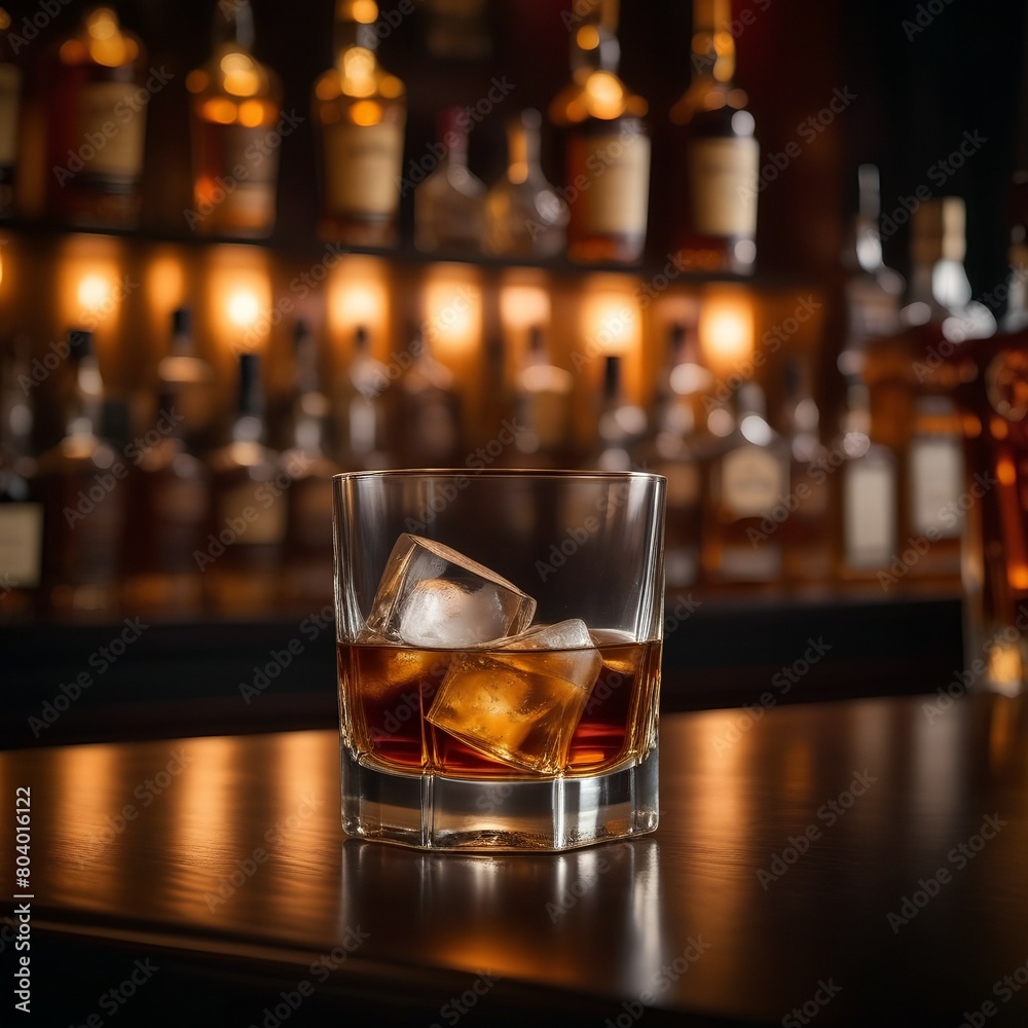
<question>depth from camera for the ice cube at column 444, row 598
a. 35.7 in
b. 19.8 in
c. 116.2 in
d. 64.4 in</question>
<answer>b. 19.8 in</answer>
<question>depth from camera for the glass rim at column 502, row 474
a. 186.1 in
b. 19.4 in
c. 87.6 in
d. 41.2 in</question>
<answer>b. 19.4 in</answer>
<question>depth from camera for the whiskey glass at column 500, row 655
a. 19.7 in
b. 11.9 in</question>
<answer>a. 19.7 in</answer>
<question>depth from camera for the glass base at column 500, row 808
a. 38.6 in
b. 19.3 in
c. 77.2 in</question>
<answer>b. 19.3 in</answer>
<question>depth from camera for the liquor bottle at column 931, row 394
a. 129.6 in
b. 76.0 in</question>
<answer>b. 76.0 in</answer>
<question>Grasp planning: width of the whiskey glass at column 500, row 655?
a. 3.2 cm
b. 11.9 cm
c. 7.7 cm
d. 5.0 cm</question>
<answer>c. 7.7 cm</answer>
